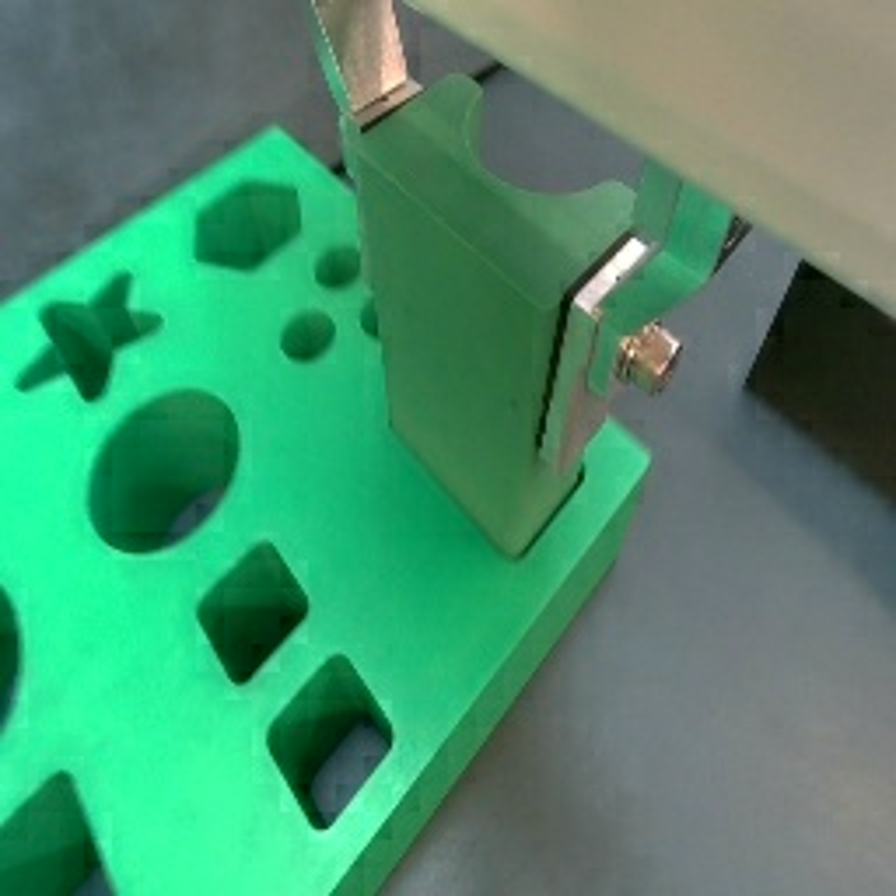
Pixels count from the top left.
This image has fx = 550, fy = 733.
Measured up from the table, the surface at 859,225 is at 15.9 centimeters.
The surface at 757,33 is 17.0 centimeters above the table.
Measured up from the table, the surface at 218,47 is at 5.8 centimeters.
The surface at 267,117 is 3.0 centimeters above the table.
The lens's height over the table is 19.8 centimeters.
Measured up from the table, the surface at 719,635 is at 0.0 centimeters.
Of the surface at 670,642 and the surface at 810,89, the surface at 810,89 is higher.
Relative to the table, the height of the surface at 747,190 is 15.8 centimeters.
